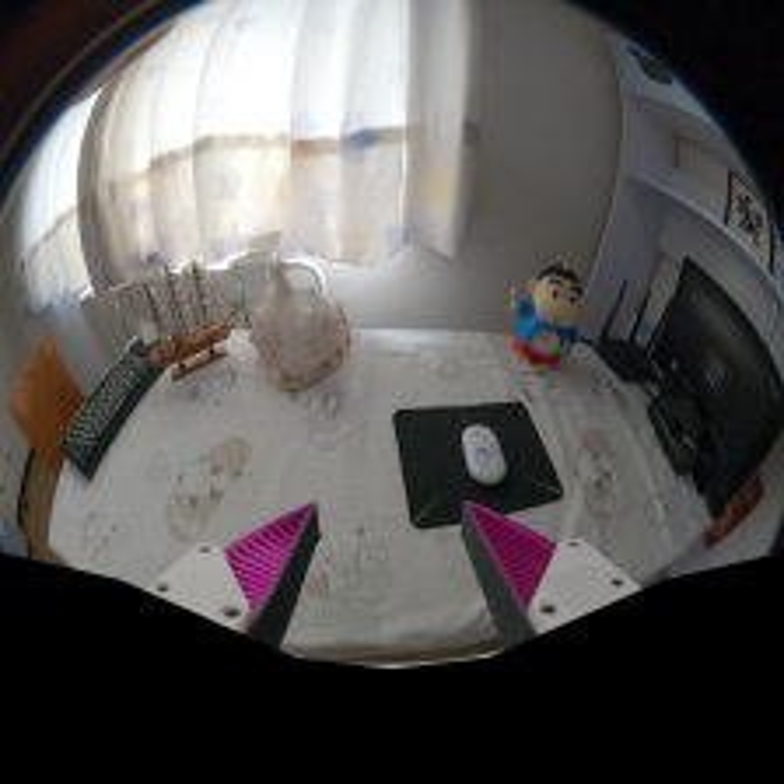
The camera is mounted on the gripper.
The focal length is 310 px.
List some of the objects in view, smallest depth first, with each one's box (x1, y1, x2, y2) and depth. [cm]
- black mouse pad: [392, 402, 564, 528]; 41.8 cm
- white computer mouse: [462, 424, 508, 486]; 42.0 cm
- wooden ship model: [144, 262, 242, 378]; 48.3 cm
- cartoon boy figurine: [511, 266, 584, 368]; 55.6 cm
- black keyboard: [595, 340, 662, 382]; 64.5 cm

